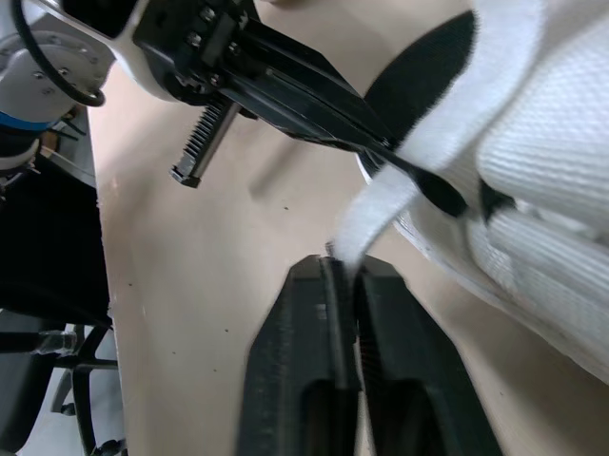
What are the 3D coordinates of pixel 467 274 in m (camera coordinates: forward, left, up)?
(0.102, -0.046, -0.012)

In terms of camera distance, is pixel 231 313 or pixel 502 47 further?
pixel 231 313

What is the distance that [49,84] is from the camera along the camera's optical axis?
0.659 ft

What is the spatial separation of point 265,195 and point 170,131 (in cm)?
13.1

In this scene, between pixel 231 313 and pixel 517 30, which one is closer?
pixel 517 30

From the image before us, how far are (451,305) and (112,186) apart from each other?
0.278m

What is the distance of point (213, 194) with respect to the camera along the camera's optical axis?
221 millimetres

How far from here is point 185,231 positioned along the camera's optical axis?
0.223m

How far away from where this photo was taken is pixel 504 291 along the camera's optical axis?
0.292 ft

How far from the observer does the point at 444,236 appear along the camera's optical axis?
0.096 meters

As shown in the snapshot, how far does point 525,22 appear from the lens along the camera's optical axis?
7.5 cm

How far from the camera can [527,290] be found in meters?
0.076

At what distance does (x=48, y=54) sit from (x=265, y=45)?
0.420 feet

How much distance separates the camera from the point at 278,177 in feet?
0.641

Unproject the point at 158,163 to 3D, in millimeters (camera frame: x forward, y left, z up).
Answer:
(274, 107, 49)

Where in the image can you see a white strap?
(378, 208)

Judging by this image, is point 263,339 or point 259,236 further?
point 259,236

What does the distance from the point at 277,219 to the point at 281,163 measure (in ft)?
0.110
